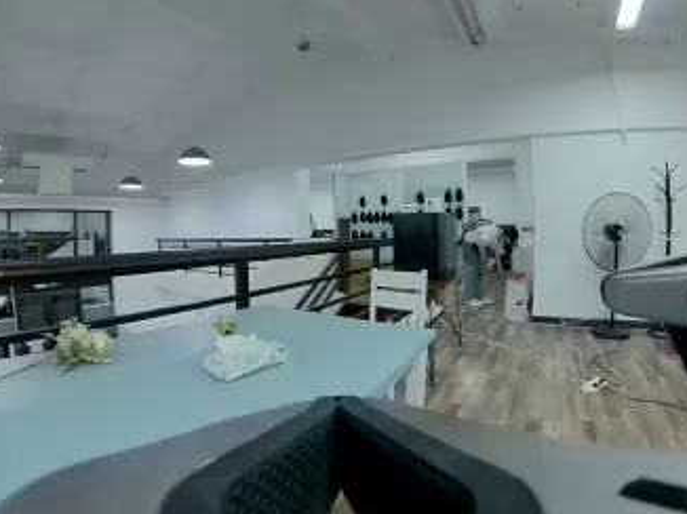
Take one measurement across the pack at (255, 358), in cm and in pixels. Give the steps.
Actual span ≈ 19.5 cm
Edge pixels: (205, 358), (287, 358)
Apparent span = 287 - 205 = 82 px
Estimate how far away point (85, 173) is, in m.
5.22
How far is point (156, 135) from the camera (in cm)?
544.8
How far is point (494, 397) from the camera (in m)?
1.81
